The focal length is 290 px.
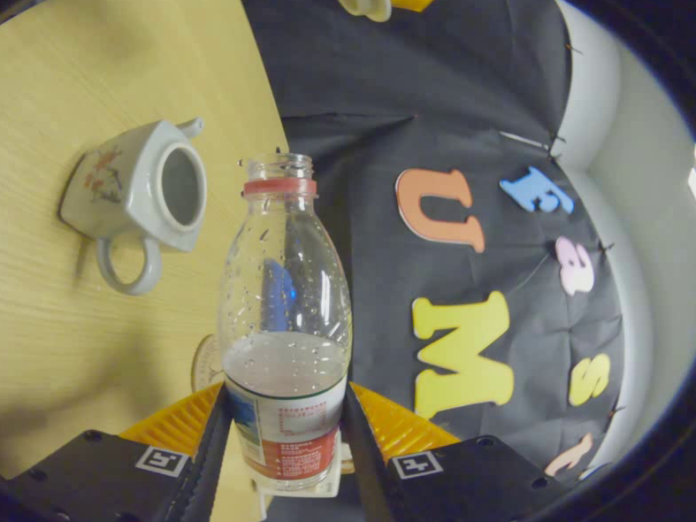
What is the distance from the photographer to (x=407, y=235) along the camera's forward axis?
2.635 ft

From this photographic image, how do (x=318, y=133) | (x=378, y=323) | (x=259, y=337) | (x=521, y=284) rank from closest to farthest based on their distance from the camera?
(x=259, y=337)
(x=378, y=323)
(x=521, y=284)
(x=318, y=133)

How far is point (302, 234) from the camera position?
0.108 metres

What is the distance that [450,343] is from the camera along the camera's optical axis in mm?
672

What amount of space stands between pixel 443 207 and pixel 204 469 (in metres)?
0.938

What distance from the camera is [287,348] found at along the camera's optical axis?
0.330ft

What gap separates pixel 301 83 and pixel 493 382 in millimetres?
1165

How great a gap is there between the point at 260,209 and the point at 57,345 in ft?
0.440

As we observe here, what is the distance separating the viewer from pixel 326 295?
0.357ft

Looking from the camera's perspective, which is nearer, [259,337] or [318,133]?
[259,337]

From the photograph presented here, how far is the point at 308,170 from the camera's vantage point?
11.4cm

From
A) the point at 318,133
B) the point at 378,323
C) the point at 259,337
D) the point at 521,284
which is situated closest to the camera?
the point at 259,337

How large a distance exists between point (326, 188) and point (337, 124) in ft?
1.205

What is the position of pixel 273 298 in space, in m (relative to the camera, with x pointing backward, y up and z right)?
(-0.099, -0.016, -0.027)

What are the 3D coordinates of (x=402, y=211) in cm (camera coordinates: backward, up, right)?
(-84.1, 16.6, 17.0)

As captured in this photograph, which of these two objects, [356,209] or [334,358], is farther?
[356,209]

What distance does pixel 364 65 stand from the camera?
0.726 m

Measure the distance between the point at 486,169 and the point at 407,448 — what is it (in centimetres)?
121.8

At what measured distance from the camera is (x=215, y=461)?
2.83 inches

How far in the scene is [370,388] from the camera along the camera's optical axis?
0.603 meters

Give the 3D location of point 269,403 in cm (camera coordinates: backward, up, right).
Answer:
(-9.9, -6.6, -2.9)

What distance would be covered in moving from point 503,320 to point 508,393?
0.783 ft

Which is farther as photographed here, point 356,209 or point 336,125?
point 336,125
